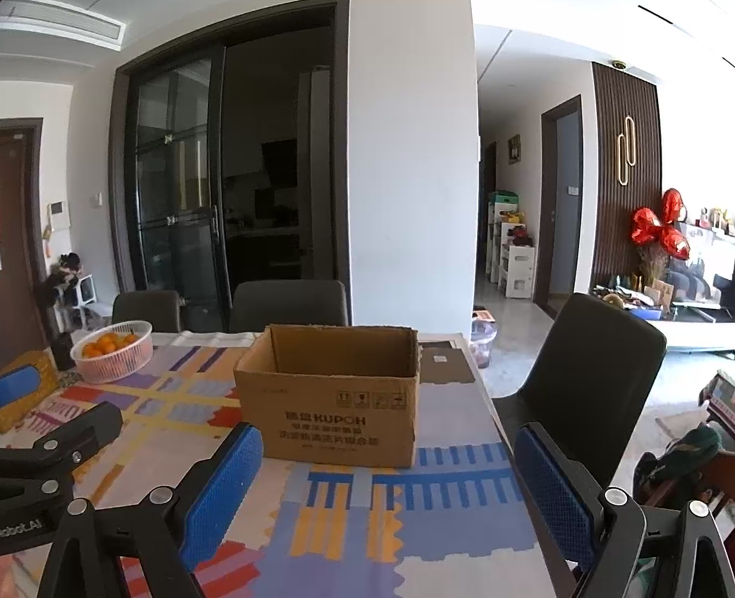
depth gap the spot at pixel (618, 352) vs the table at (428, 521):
0.266 meters
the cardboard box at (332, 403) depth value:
0.385 meters
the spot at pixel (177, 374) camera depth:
0.679 meters
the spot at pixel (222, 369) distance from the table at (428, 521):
0.557 meters
